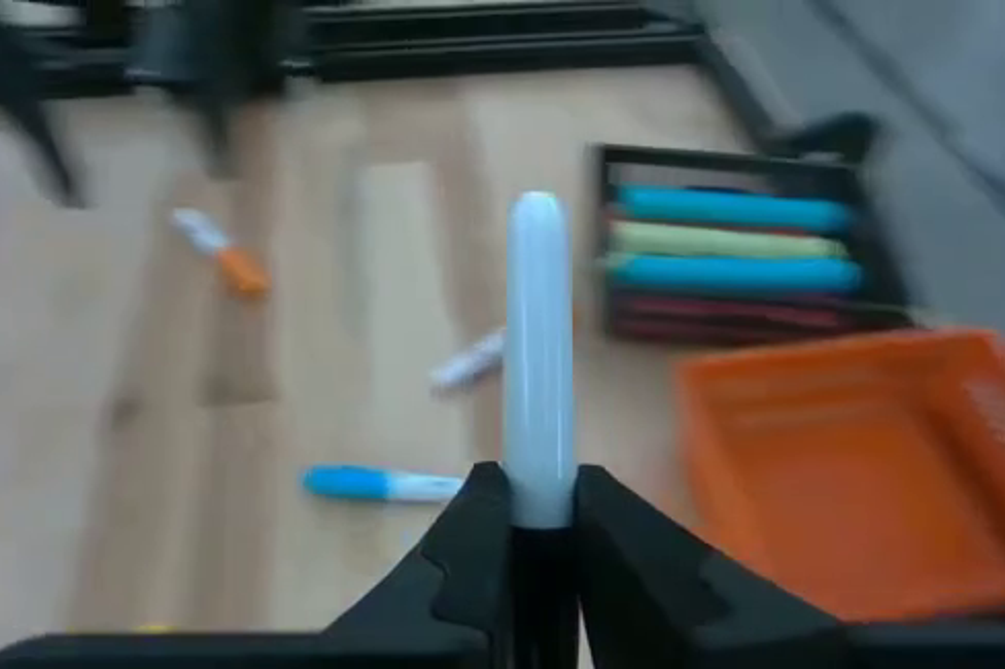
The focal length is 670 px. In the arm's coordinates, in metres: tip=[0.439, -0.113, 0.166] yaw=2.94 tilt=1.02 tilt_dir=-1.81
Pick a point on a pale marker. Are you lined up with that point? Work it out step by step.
Pale marker: pixel (534, 353)
Spot straight below the gripper: (540, 487)
Error right in the picture ≈ -0.003 m
Error up in the picture ≈ 0.013 m
Picture right, in the arm's axes = (cos(yaw), sin(yaw)) = (cos(2.94), sin(2.94)) = (-0.980, 0.200)
Picture up, in the arm's axes = (-sin(yaw), cos(yaw)) = (-0.200, -0.980)
Move = error right × picture right + error up × picture up = -0.003 × (-0.980, 0.200) + 0.013 × (-0.200, -0.980) = (0.000, -0.013) m
New position = tip + move = (0.439, -0.113) + (0.000, -0.013) = (0.439, -0.126) m
Distance to move = √(0.000² + (-0.013)²) = 0.013 m
Lined up (within 0.02 m)? 0.013 < 0.02, so yes
